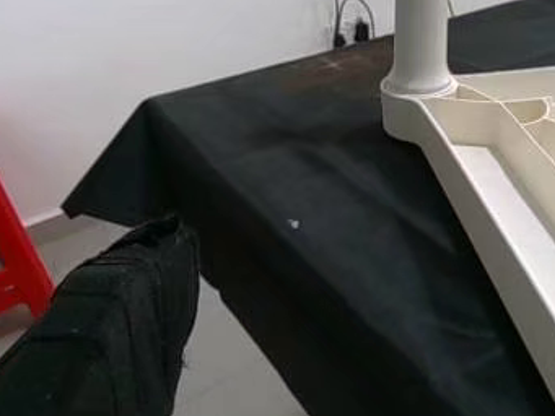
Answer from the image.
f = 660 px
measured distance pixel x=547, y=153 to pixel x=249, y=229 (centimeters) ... 18.9
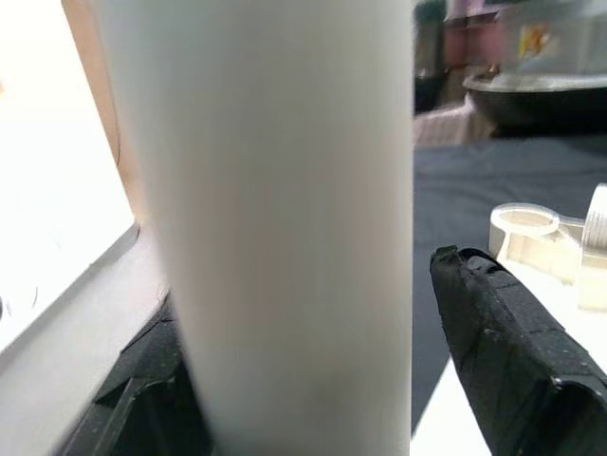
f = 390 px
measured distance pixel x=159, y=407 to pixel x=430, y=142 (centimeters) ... 68.5
